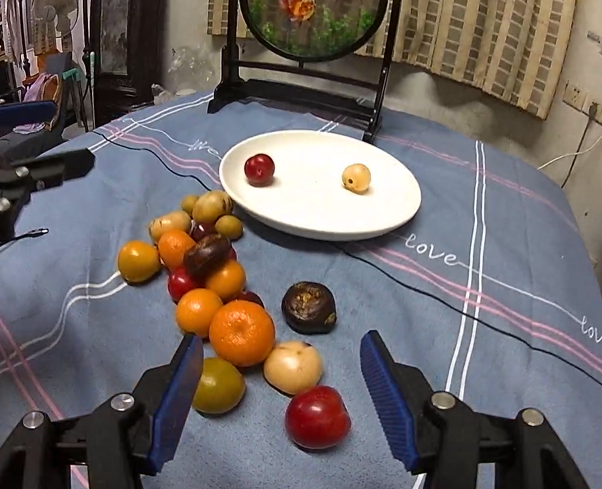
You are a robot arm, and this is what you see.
As far as I can tell, the point at (56, 432) is 2 inches from the camera.
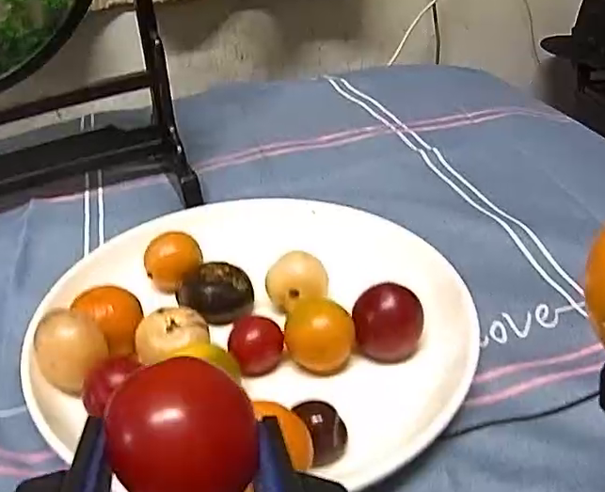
As far as I can tell, the point at (205, 230) is 16 inches from the camera.
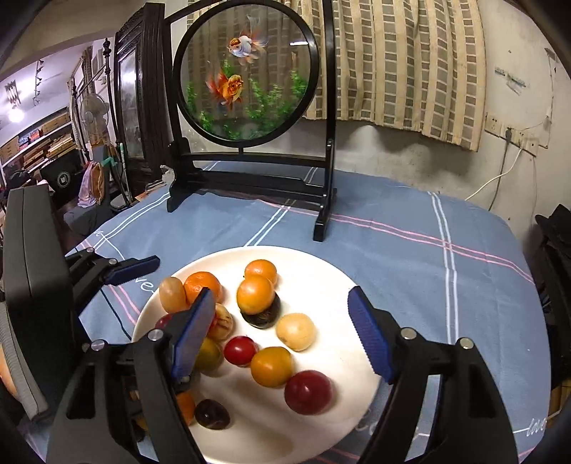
As far as I can tell, the small red tomato at (240, 351) is 7 inches from the camera.
